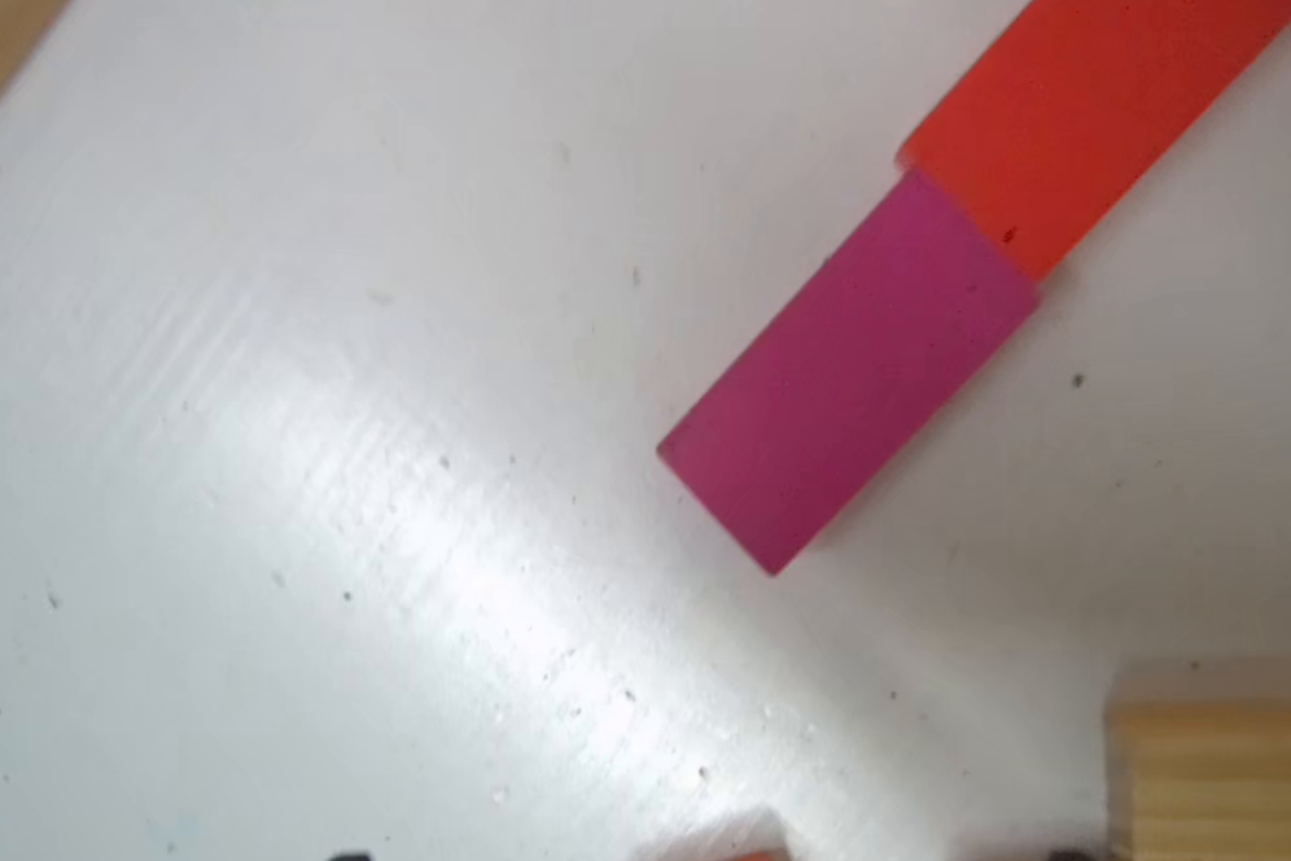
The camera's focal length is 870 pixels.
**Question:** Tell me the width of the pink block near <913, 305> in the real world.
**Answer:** 2.8 cm

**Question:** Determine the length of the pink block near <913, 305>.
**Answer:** 6.0 cm

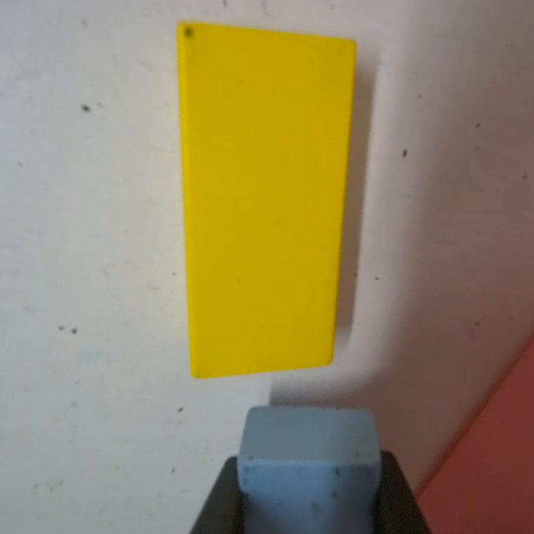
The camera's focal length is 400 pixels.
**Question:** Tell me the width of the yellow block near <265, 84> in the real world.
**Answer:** 3.1 cm

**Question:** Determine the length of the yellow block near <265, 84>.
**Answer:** 6.2 cm

